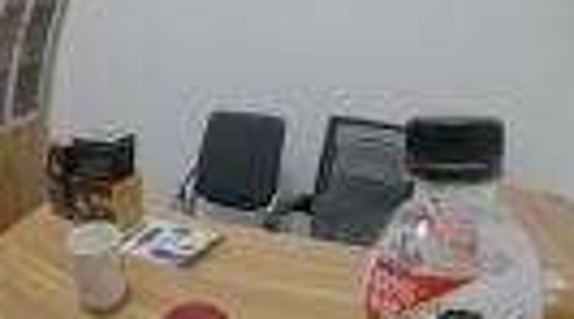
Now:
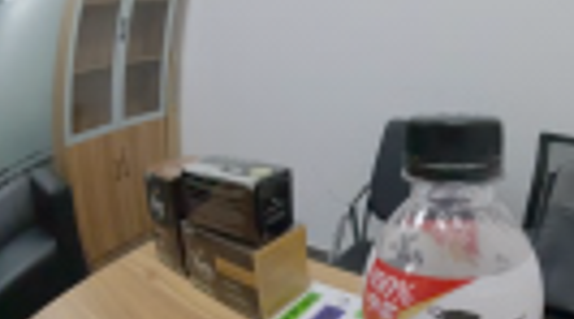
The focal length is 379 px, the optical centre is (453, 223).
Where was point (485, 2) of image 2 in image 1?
[300, 6]
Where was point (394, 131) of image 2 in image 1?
[216, 121]
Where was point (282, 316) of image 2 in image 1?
[129, 233]
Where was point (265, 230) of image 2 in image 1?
[119, 172]
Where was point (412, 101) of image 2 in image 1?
[233, 95]
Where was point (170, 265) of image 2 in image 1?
[60, 213]
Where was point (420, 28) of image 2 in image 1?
[245, 30]
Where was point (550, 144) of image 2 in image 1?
[337, 125]
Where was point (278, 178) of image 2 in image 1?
[128, 139]
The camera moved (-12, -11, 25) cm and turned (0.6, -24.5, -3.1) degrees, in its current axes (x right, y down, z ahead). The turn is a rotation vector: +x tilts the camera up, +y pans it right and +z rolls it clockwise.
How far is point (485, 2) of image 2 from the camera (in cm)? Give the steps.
Same point in image 1: (300, 6)
Lens distortion: too large to triangulate
Depth by eye ≈ 129.9 cm
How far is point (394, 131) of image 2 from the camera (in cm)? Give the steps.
Same point in image 1: (216, 121)
Lens distortion: too large to triangulate
Depth by eye ≈ 134.2 cm
